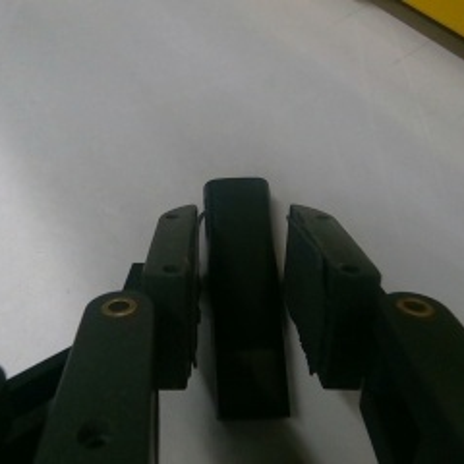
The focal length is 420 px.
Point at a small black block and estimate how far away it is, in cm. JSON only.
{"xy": [240, 290], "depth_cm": 9.2}
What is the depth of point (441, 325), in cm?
6.4
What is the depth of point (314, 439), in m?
0.092
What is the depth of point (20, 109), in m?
0.144
